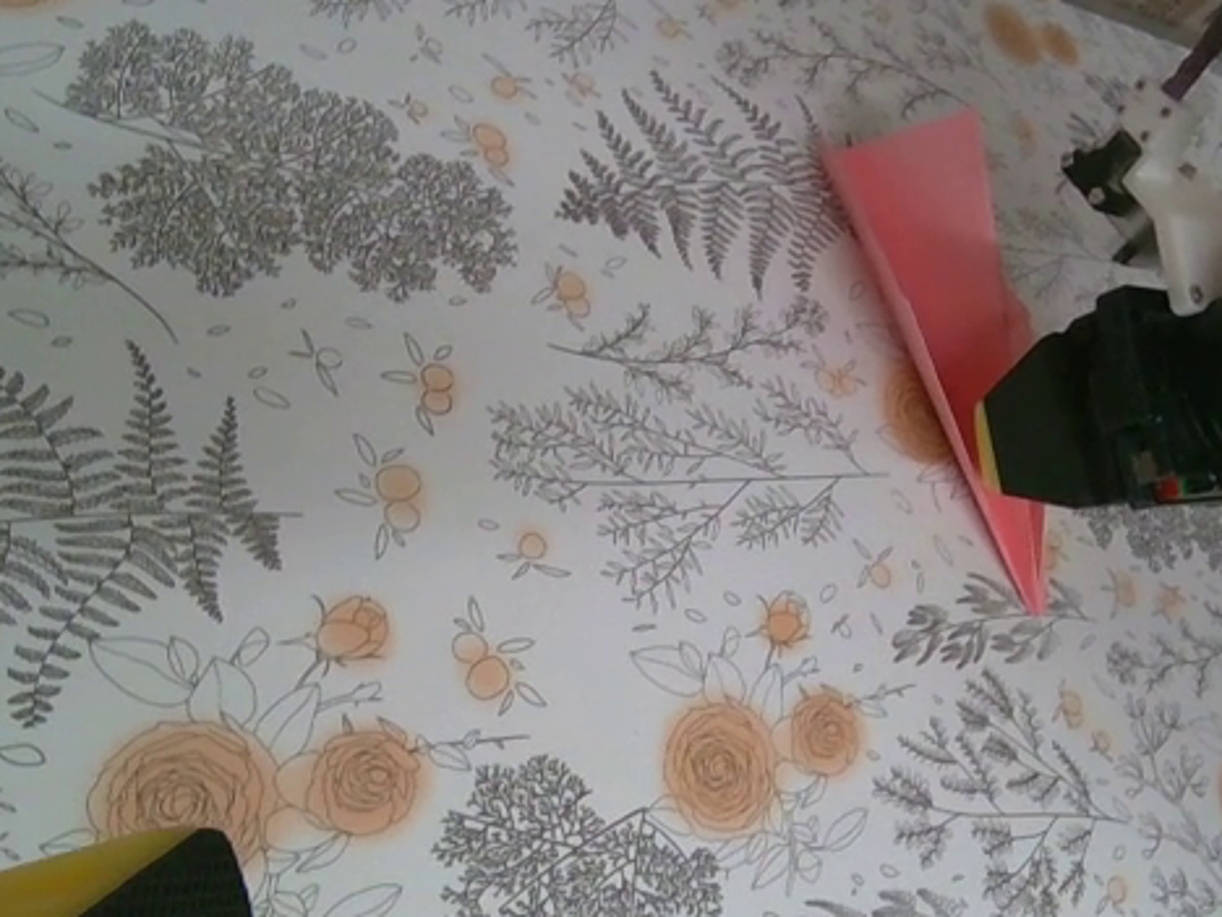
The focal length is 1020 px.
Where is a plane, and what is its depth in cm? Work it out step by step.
Location: (930, 262)
Endpoints: (897, 131), (1026, 611)
Span in pixels = √((1026 − 897)² + (611 − 131)²) = 497 px
Real span ≈ 20.3 cm
Distance = focal length × real span ÷ span in pixels = 1020 × 20.3 ÷ 497 = 41.7 cm
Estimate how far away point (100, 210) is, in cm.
27.6
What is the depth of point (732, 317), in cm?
37.9
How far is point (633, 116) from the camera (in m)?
0.388
